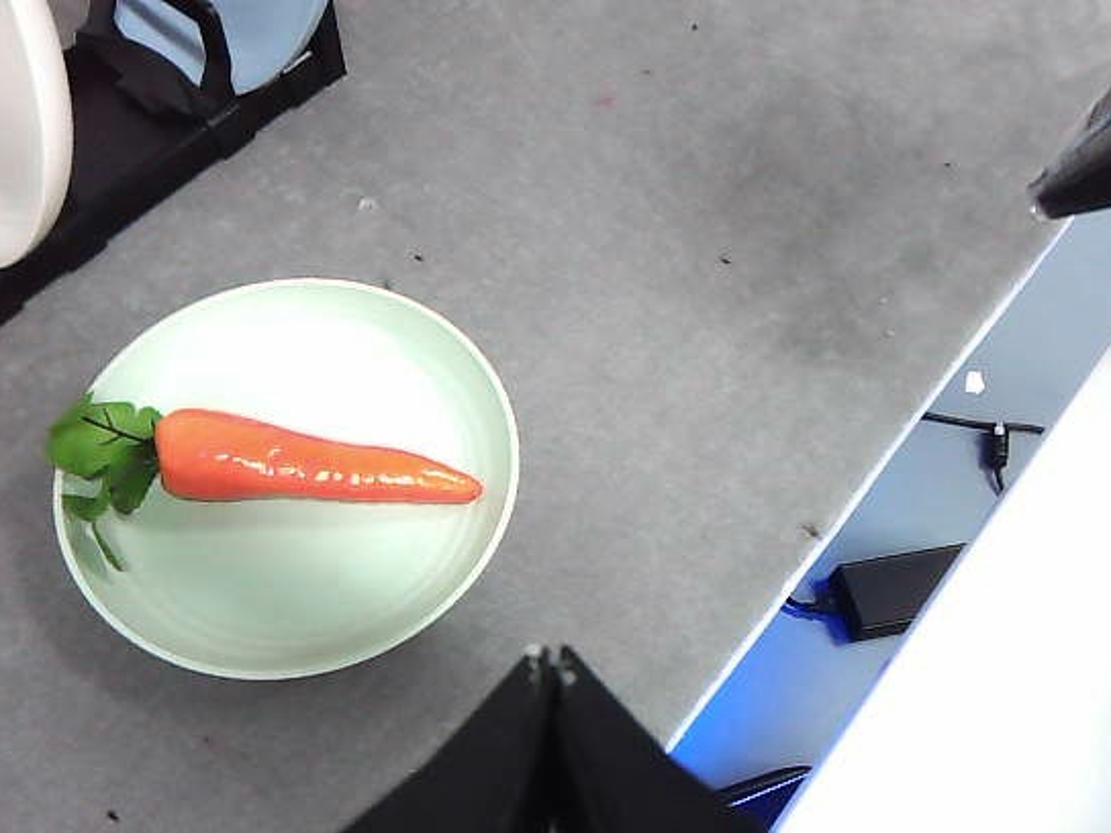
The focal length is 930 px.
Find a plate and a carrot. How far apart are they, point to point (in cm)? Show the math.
Plate: at (256, 591), depth: about 41.0 cm
Carrot: at (215, 454), depth: about 40.0 cm
Gap in the image plane: about 6.2 cm
Depth gap = 41.0 - 40.0 = 1.0 cm
Straight-line distance = sqrt(gap in the image plane^2 + depth gap^2) = sqrt(6.2^2 + 1.0^2) = 6.3 cm
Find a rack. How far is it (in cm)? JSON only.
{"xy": [152, 127], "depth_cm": 51.2}
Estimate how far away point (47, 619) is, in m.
0.402
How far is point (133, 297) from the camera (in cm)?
48.2
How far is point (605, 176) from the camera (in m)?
0.534
